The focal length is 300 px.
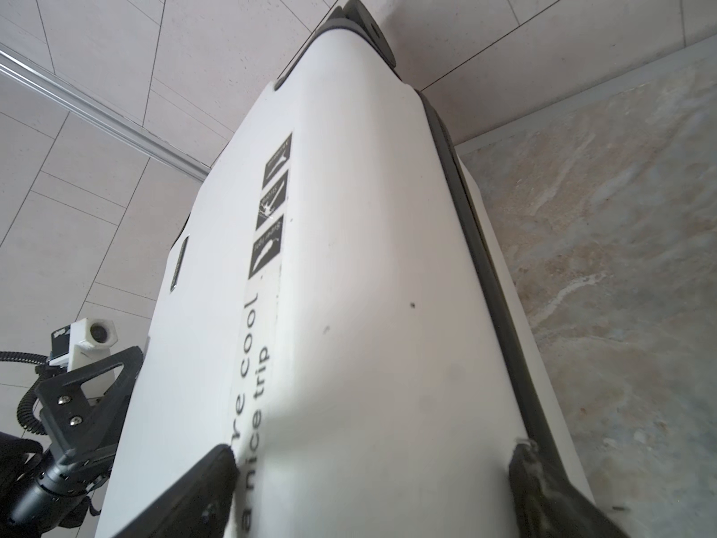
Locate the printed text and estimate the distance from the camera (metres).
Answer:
(252, 355), 0.114 metres

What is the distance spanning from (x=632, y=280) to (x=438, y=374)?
204mm

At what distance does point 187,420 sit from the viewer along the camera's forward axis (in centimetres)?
14.4

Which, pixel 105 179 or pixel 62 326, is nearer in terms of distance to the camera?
pixel 62 326

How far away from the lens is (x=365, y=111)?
14.9 centimetres

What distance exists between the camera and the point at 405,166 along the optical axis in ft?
0.46

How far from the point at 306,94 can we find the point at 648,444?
274mm

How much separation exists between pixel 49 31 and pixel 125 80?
0.293ft

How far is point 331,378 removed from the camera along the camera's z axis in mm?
88

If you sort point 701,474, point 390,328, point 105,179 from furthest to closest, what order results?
point 105,179, point 701,474, point 390,328

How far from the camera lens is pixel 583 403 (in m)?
0.20

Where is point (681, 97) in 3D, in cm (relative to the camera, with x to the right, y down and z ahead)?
(23.9, -11.8, 22.9)

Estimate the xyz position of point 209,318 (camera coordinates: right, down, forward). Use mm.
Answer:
(-84, 26, 170)

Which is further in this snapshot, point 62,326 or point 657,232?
point 62,326

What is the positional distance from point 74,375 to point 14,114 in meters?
0.56

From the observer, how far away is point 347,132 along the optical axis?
0.465 feet

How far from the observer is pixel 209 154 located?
662 mm

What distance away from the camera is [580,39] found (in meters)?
0.28
